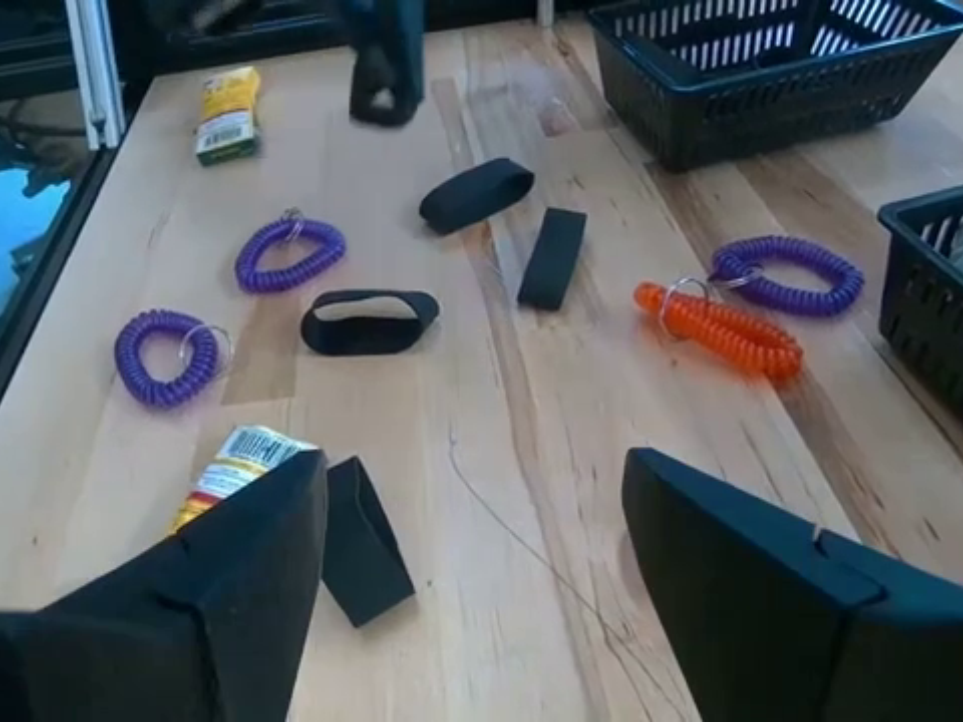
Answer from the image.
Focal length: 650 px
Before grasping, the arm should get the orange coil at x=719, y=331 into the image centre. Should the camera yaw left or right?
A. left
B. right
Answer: B. right
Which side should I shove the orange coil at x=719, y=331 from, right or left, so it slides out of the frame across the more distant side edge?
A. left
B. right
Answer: B. right
